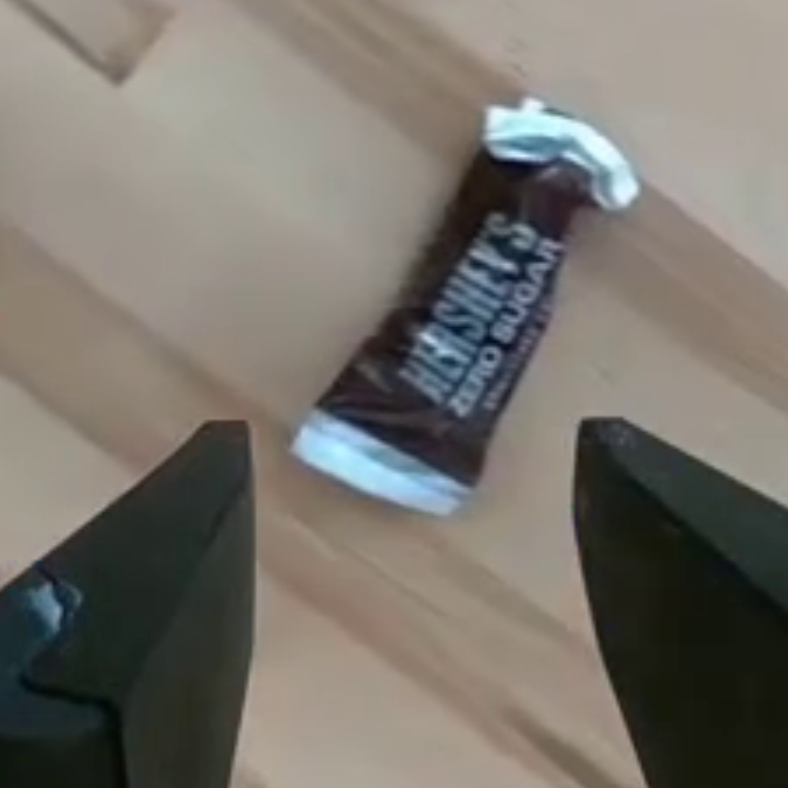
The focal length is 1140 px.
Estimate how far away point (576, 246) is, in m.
0.20
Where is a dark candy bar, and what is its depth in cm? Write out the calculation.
Pixel: (401, 429)
Edge pixels: (366, 493), (586, 123)
Size in the image = √((586 − 366)² + (493 − 123)²) = 430 px
Actual size ≈ 7.5 cm
Depth = focal length × actual size / size in the image = 1140 × 7.5 / 430 = 19.9 cm
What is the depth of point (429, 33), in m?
0.20
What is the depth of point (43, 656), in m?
0.06
